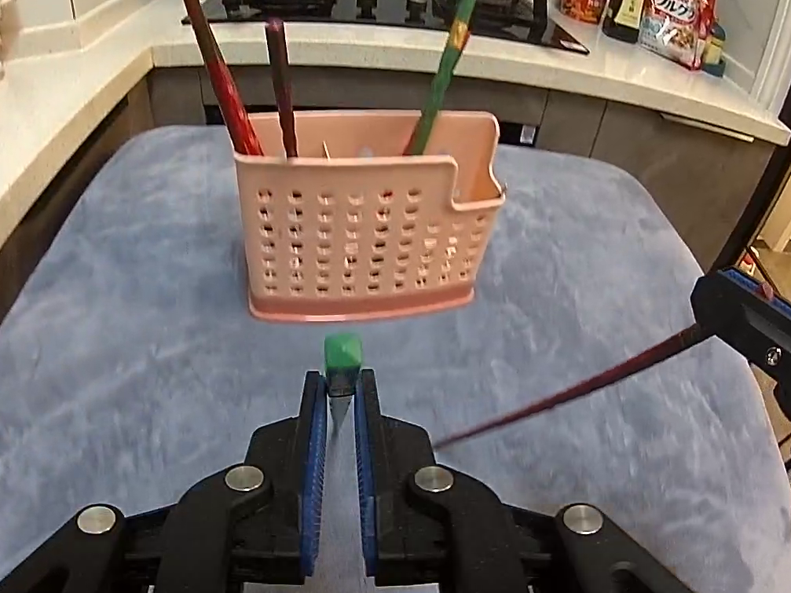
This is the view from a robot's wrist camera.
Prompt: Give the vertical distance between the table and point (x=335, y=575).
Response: Its height is 0.0 inches.

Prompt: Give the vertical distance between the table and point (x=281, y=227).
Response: It's 3.6 inches up.

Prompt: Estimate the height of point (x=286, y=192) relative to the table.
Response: Its height is 4.7 inches.

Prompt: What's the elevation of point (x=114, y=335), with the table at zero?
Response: It's 0.0 inches up.

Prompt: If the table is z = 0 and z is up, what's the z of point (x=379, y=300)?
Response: Its height is 0.6 inches.

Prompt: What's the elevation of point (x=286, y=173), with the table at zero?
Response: Its height is 5.2 inches.

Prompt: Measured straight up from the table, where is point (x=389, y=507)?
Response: It's 8.4 inches up.

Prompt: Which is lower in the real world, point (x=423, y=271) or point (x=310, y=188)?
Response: It's point (x=423, y=271).

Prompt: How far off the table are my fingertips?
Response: I'd estimate 7.0 inches.

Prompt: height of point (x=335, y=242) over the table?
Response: Its height is 3.1 inches.

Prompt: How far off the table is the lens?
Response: It's 11.6 inches up.

